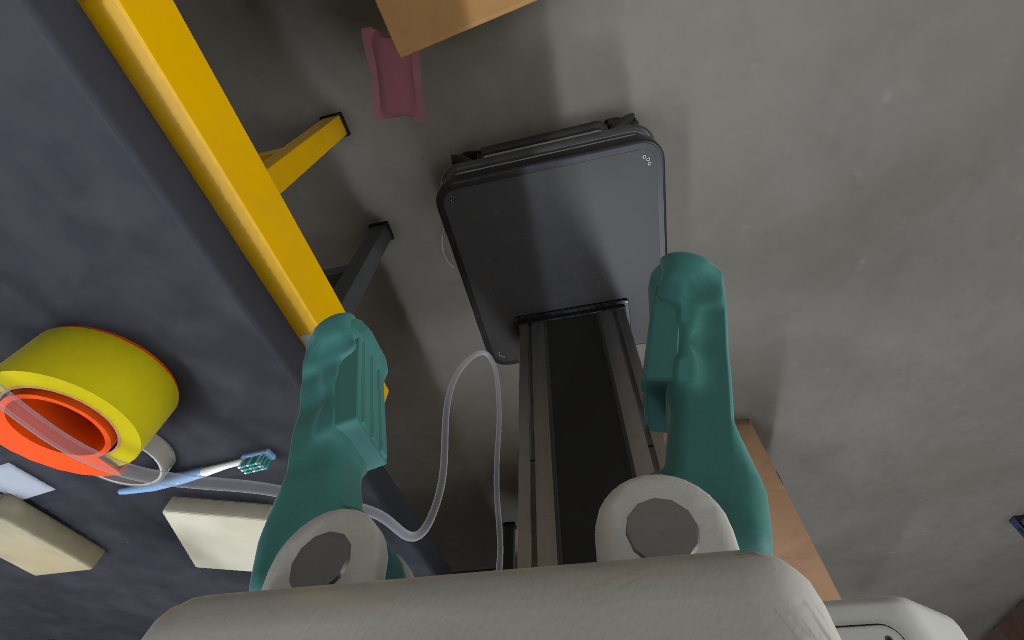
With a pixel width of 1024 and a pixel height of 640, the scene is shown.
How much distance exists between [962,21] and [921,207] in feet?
1.253

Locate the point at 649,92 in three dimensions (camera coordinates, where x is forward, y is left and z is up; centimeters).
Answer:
(92.1, -27.9, 46.2)

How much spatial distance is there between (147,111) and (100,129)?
32 mm

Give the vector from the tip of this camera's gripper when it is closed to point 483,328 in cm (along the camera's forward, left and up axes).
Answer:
(86.1, 6.1, -2.0)

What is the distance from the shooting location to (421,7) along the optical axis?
1.920 ft

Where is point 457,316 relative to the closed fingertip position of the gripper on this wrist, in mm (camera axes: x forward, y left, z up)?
(1149, 152, 9)

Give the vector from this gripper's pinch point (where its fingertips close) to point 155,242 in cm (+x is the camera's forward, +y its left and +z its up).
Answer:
(17.9, 23.6, 5.0)

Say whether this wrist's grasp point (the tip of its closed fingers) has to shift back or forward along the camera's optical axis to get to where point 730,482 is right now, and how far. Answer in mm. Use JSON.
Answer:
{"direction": "back", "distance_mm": 57}

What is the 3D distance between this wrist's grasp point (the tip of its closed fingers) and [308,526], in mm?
68

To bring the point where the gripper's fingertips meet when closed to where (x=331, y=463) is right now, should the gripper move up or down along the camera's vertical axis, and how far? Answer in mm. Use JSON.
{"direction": "down", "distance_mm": 29}

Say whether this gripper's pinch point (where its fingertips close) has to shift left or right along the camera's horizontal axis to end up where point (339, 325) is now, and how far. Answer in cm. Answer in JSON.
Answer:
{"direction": "left", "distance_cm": 4.3}

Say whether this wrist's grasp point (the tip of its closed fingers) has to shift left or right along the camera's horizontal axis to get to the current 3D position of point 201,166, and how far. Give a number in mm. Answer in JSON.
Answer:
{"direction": "left", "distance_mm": 209}

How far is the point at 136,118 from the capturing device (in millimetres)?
273

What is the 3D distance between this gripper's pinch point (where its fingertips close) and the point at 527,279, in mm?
787

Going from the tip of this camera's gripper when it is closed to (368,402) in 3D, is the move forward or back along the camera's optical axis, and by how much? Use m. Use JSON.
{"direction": "back", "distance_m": 0.021}

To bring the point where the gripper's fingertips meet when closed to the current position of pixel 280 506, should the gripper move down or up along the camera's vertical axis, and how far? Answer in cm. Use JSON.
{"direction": "down", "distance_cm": 3.4}

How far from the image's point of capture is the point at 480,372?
1.401 m

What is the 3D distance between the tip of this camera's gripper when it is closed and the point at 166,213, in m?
0.283

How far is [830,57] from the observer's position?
87.9 cm

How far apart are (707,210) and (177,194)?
1046 millimetres
